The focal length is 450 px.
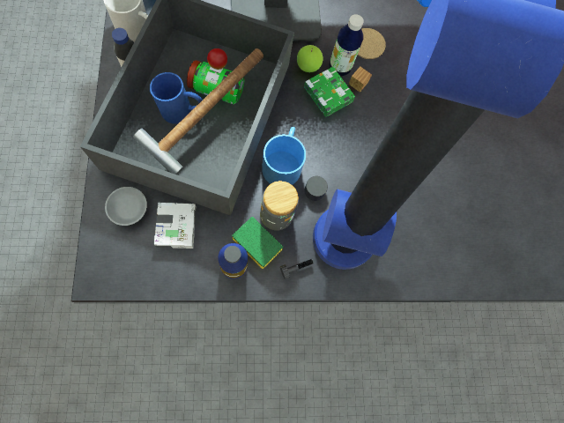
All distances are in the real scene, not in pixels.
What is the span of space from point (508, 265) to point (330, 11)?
0.743m

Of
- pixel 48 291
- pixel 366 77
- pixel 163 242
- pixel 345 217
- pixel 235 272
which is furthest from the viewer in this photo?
pixel 48 291

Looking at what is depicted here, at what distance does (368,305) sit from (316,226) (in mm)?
944

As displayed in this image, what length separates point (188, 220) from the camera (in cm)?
92.1

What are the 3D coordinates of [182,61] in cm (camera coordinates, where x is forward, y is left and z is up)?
(105.4, 23.3, 35.3)

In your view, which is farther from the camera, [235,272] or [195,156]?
[195,156]

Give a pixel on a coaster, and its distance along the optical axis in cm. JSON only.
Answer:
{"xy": [372, 44], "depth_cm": 111.0}

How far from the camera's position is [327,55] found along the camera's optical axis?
1095 mm

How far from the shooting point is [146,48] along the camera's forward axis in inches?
38.05

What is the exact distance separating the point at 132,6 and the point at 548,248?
1.098 meters

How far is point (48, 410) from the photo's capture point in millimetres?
1575

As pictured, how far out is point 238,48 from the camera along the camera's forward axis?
1.063 m

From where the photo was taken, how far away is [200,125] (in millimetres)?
1011

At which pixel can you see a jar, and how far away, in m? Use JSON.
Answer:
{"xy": [211, 79], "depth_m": 0.974}

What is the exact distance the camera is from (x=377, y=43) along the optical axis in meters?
1.112

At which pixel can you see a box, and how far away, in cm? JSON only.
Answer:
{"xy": [175, 226], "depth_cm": 91.6}

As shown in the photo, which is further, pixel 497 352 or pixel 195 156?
pixel 497 352

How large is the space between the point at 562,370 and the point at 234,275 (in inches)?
61.94

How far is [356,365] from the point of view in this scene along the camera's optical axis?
1705 millimetres

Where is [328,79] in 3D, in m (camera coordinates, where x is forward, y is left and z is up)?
(1.044, -0.108, 0.307)
